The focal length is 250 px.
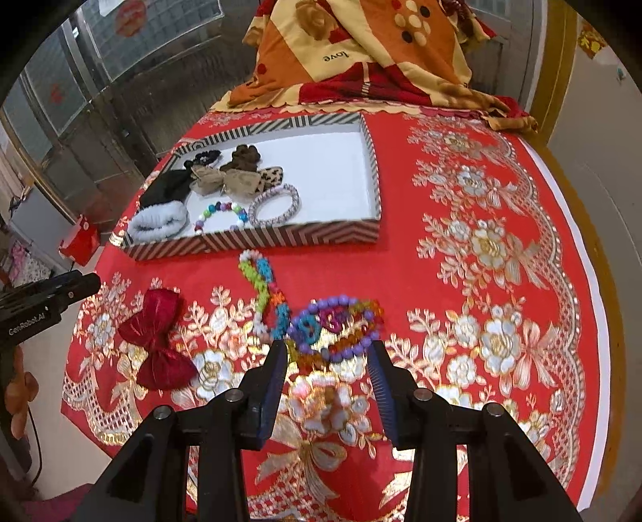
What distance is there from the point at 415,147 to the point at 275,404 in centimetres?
37.0

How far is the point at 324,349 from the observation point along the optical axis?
18.6 cm

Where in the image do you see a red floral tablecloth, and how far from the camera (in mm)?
[482, 249], 223 mm

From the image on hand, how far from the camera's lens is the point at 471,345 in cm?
18.2

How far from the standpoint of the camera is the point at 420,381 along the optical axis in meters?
0.177

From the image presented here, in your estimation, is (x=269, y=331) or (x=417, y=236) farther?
(x=417, y=236)

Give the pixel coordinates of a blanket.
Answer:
[361, 56]

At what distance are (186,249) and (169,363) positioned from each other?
128 millimetres

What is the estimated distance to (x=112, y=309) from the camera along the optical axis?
0.246 meters

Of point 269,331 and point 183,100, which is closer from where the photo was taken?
point 269,331

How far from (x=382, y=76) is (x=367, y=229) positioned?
0.457 meters

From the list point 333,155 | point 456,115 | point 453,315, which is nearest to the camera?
point 453,315

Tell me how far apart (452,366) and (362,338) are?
0.081 metres

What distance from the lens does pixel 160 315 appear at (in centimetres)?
21.1

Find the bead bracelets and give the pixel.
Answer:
(333, 325)

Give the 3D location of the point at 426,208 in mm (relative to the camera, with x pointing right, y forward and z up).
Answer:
(117, 254, 86)

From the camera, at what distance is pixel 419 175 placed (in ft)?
0.917

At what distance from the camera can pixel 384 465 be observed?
0.150 m

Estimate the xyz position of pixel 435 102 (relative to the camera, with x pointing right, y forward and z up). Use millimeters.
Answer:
(227, 360, 367)

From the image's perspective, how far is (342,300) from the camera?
0.209 m
